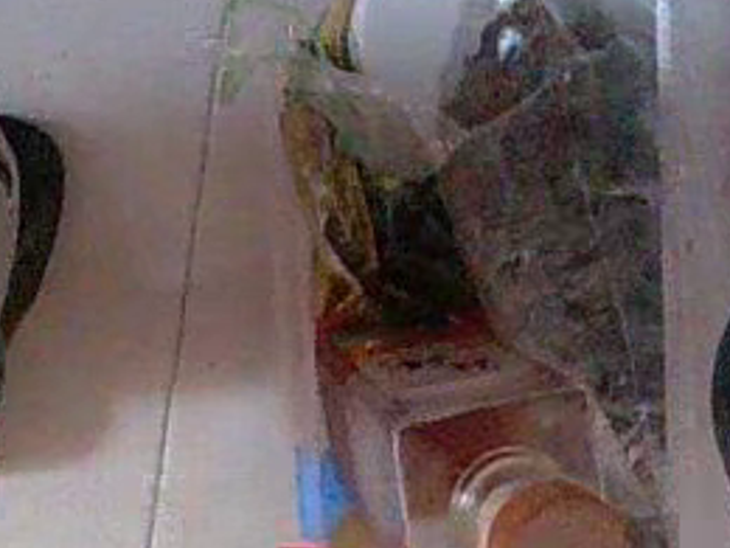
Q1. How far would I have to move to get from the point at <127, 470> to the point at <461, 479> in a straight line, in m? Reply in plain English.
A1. The point at <461, 479> lies at a distance from the point at <127, 470> of about 0.343 m.

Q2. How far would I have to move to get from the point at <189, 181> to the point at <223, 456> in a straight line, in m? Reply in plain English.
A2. The point at <223, 456> lies at a distance from the point at <189, 181> of about 0.156 m.

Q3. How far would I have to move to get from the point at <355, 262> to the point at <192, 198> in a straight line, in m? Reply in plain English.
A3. The point at <192, 198> lies at a distance from the point at <355, 262> of about 0.221 m.

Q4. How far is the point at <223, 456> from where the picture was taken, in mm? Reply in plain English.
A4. Looking through the camera, the point at <223, 456> is about 643 mm away.

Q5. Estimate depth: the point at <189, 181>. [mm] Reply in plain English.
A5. From where the picture was taken, the point at <189, 181> is about 626 mm away.

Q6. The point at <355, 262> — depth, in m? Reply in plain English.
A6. The z-distance from the camera to the point at <355, 262> is 0.431 m.

